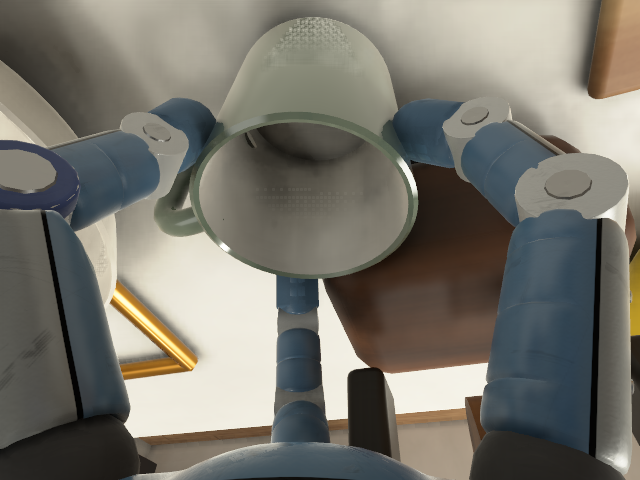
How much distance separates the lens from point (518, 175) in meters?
0.08

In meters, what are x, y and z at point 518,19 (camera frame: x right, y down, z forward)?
(0.083, -0.092, 0.155)

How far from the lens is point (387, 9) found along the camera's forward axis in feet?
0.51

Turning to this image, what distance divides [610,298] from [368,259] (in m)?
0.09

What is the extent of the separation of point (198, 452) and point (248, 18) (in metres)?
3.02

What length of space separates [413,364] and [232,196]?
4.97 inches

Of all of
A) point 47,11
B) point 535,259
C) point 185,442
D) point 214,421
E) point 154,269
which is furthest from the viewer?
point 185,442

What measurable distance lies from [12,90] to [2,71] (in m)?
0.01

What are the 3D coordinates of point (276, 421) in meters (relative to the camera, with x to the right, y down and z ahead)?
(-0.015, 0.061, 0.124)

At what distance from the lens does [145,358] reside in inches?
14.24

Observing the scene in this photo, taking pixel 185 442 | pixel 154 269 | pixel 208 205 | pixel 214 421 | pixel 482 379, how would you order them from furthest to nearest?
pixel 185 442, pixel 214 421, pixel 482 379, pixel 154 269, pixel 208 205

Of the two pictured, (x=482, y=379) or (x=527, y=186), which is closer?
(x=527, y=186)

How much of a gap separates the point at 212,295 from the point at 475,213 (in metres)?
0.21

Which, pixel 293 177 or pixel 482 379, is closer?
pixel 293 177

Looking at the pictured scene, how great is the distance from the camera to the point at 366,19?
0.514 feet

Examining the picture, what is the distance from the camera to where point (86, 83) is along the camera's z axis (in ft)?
0.59

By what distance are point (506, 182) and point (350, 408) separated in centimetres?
10.6

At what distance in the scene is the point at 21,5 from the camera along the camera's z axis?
0.16 m

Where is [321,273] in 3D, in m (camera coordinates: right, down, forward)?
(0.001, 0.013, 0.148)

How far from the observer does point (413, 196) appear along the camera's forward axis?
114mm

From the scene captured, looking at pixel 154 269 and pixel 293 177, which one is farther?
pixel 154 269

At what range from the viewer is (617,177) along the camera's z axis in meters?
0.07

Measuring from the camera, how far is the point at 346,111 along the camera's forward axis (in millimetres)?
99
